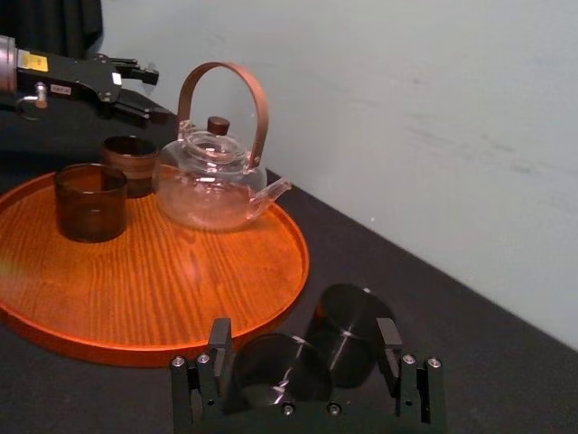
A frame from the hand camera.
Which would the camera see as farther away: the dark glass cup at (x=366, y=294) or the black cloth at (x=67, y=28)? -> black cloth
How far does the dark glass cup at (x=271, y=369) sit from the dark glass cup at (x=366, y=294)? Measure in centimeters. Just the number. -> 11.0
